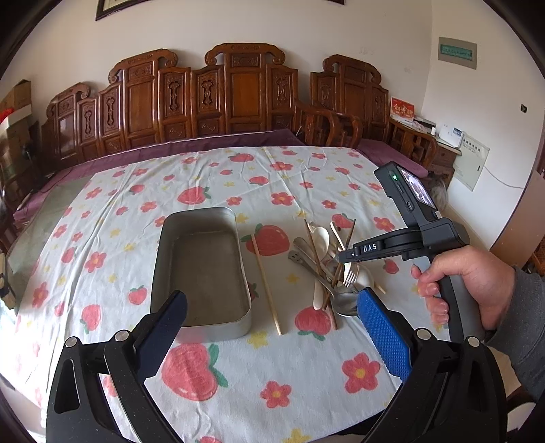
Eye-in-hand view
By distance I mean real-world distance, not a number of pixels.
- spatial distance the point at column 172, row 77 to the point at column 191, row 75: 0.130 m.
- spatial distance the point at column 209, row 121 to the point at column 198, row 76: 0.335 m.
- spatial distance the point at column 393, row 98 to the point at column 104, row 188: 2.005 m.
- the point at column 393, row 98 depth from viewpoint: 1.279 m.
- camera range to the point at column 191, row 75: 0.978 m.
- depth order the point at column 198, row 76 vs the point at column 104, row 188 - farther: The point at column 198, row 76.
